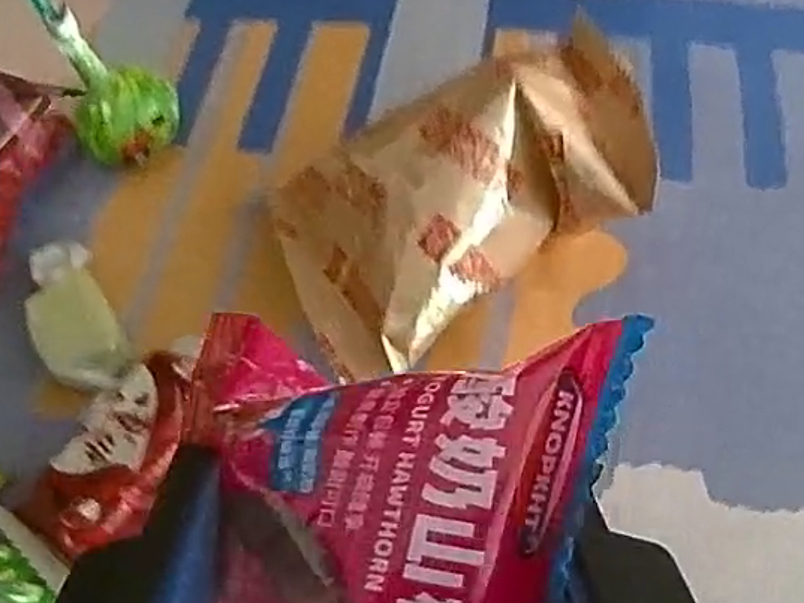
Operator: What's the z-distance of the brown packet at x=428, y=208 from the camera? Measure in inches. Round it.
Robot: Estimated at 7 inches.
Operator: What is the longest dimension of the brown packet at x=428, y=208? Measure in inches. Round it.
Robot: That's around 3 inches.
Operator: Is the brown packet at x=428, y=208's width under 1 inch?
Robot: Nope
